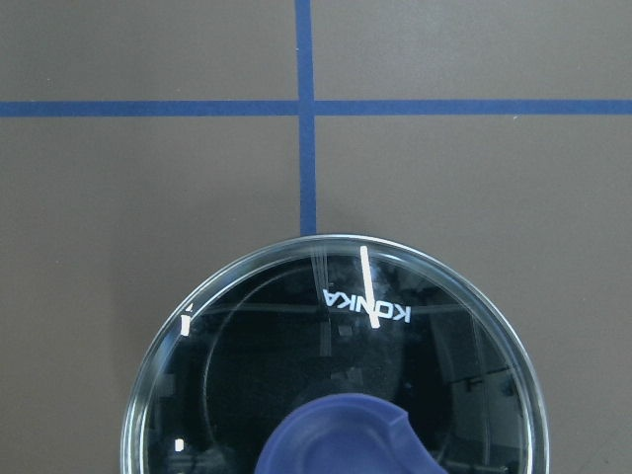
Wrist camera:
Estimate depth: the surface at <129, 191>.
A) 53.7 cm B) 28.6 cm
B) 28.6 cm
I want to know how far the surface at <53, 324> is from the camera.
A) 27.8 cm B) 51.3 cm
A) 27.8 cm
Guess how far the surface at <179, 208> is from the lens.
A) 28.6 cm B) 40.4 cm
A) 28.6 cm
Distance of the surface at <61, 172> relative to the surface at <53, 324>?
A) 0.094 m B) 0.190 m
A) 0.094 m
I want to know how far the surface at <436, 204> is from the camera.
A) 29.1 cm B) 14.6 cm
A) 29.1 cm
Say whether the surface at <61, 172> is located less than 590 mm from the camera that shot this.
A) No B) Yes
B) Yes
